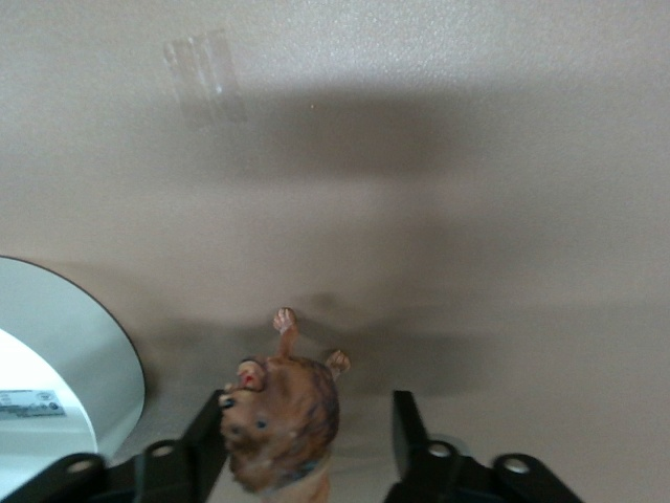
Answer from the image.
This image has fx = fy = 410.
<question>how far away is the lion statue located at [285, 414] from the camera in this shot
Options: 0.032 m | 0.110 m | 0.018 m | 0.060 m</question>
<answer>0.110 m</answer>
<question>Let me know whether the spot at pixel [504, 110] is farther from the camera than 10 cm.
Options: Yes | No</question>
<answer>Yes</answer>
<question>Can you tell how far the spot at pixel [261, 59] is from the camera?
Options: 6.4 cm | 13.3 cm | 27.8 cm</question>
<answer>13.3 cm</answer>
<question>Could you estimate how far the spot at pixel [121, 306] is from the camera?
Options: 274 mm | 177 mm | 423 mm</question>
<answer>177 mm</answer>
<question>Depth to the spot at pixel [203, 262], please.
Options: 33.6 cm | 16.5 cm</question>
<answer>16.5 cm</answer>
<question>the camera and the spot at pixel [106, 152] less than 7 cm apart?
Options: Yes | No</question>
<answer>No</answer>
